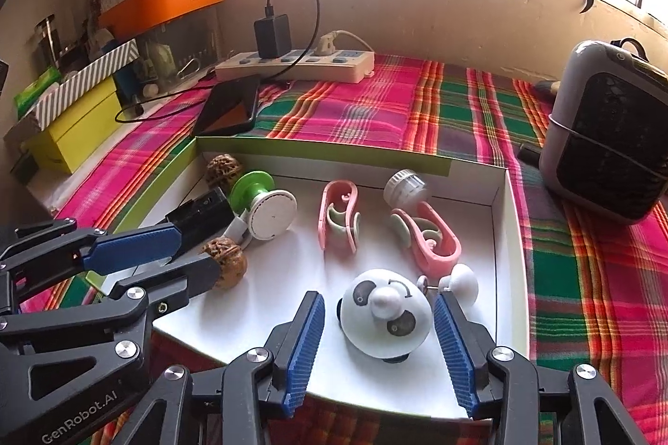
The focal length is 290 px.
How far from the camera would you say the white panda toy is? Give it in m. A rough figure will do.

0.12

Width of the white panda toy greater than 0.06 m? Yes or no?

No.

